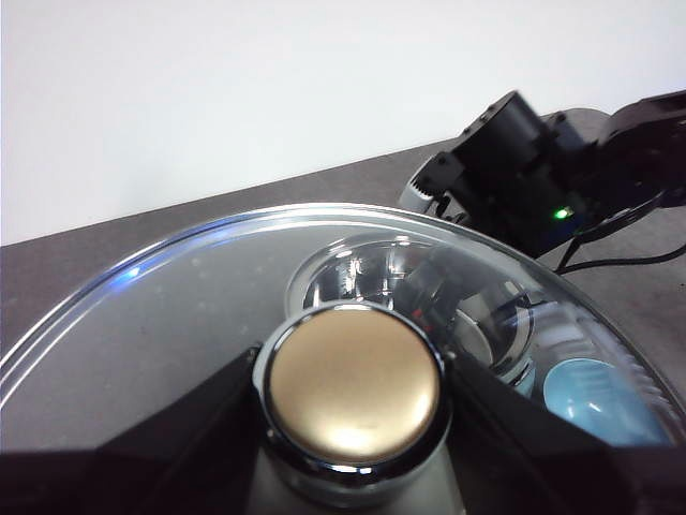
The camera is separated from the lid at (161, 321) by 174 mm.
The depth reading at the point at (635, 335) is 596 mm.
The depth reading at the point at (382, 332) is 107 mm.
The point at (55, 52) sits 661 mm from the camera.
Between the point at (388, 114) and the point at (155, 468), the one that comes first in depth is the point at (155, 468).
